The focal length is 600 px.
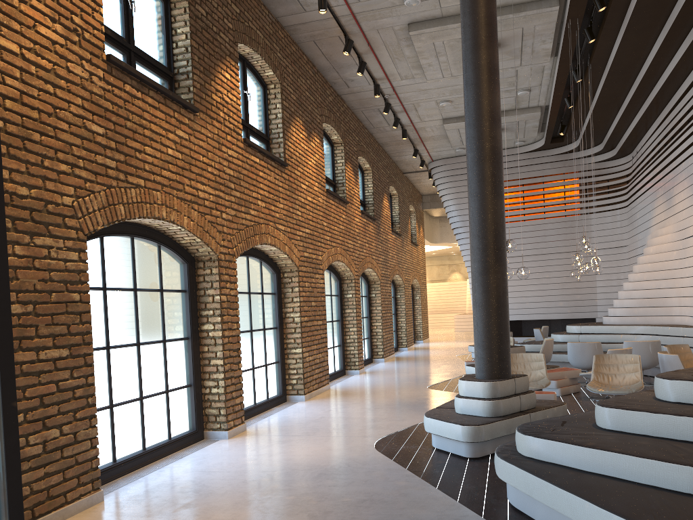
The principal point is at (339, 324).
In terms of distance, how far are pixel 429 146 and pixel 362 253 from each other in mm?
5091

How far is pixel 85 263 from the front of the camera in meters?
4.96

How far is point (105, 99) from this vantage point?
530cm

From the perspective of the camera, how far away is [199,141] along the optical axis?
6.87 metres

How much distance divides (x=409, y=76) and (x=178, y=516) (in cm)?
1027

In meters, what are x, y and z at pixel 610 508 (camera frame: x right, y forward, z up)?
(1.48, 3.26, -1.00)

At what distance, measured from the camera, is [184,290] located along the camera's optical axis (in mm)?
7119

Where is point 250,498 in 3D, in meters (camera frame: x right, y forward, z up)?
(-0.74, 4.90, -1.43)

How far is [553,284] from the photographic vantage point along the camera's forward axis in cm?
1796

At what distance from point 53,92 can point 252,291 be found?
467cm

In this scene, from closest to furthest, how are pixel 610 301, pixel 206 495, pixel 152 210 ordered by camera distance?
pixel 206 495
pixel 152 210
pixel 610 301

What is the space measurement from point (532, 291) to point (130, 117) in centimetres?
1498

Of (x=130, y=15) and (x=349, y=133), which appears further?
(x=349, y=133)

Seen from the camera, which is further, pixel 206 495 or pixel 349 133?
pixel 349 133

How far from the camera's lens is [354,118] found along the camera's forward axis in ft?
46.8

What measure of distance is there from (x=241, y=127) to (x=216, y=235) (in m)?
1.76

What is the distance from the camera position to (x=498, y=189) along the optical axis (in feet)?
20.3

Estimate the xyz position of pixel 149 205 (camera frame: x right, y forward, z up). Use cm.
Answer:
(-187, 589, 117)

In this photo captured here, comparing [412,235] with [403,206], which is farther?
[412,235]

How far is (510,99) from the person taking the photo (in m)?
13.7

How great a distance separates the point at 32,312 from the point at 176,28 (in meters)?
4.14

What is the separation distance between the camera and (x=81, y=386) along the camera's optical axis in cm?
486

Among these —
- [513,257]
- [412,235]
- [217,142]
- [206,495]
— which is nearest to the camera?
[206,495]
